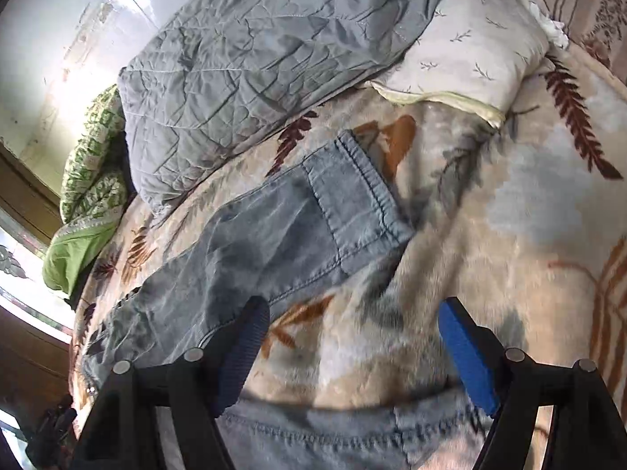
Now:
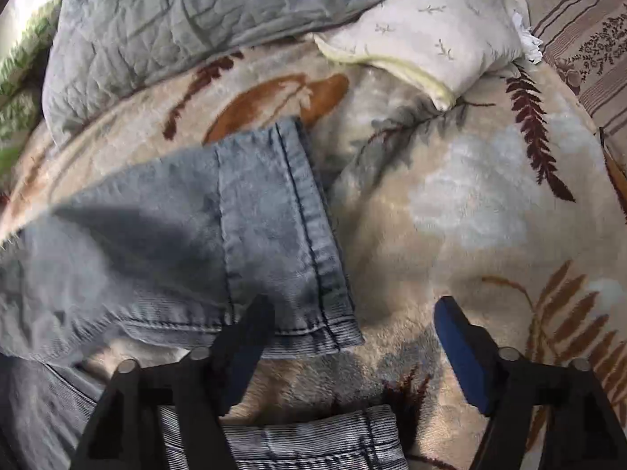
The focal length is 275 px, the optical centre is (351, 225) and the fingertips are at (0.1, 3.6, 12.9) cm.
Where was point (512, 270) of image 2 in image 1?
[573, 254]
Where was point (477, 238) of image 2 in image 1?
[541, 233]
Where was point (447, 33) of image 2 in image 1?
[480, 56]
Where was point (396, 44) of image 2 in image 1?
[442, 78]
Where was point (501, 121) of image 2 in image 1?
[548, 121]
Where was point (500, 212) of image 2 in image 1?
[558, 207]
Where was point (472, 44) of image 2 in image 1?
[503, 59]
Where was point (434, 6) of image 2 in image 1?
[461, 32]
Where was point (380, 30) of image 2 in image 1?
[425, 68]
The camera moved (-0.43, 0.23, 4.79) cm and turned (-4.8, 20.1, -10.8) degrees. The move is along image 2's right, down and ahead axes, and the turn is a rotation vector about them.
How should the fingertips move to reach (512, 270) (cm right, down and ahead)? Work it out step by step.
Match in image 1: (573, 254)
Lens distortion: too large to triangulate
Estimated depth ~ 13.5 cm
Right of the camera ~ 9.1 cm
Down from the camera ~ 2.6 cm
From the fingertips = (right, down, depth) - fingertips = (9.1, 2.6, 13.5) - (0.1, 3.6, 12.9) = (9.0, -1.0, 0.6) cm
Would closing now pinch that exact spot? no
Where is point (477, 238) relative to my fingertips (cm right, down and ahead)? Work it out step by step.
Match in image 1: (541, 233)
Lens distortion: too large to triangulate
Estimated depth ~ 14.8 cm
Right of the camera ~ 7.4 cm
Down from the camera ~ 0.8 cm
From the fingertips = (right, down, depth) - fingertips = (7.4, 0.8, 14.8) - (0.1, 3.6, 12.9) = (7.3, -2.8, 1.9) cm
Would closing now pinch that exact spot? no
